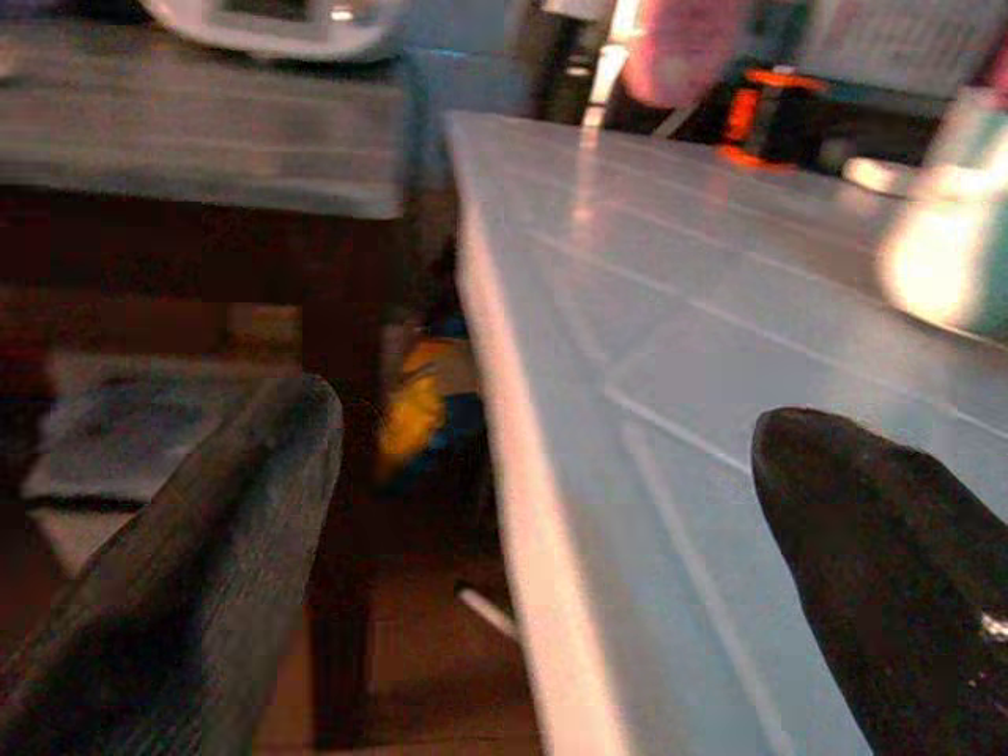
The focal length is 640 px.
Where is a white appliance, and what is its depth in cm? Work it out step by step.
Position in the image: (300, 30)
Edge pixels: (177, 31), (396, 31)
Span in pixels = 396 − 177 = 219 px
Physical span ≈ 21.9 cm
Distance = focal length × physical span ÷ span in pixels = 640 × 21.9 ÷ 219 = 64.0 cm
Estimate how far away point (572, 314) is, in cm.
27.6
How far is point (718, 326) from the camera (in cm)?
28.7
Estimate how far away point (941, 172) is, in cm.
28.8
